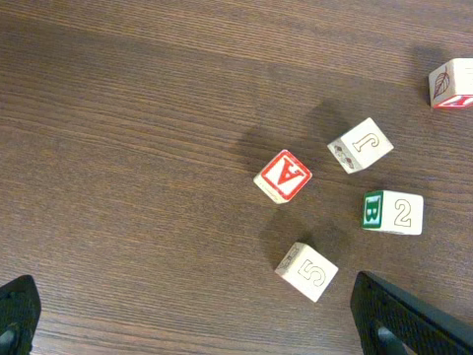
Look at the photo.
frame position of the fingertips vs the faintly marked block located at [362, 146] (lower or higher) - Lower.
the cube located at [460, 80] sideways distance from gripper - Right 8 inches.
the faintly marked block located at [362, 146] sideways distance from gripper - Right 5 inches.
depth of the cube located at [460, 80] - 10 inches.
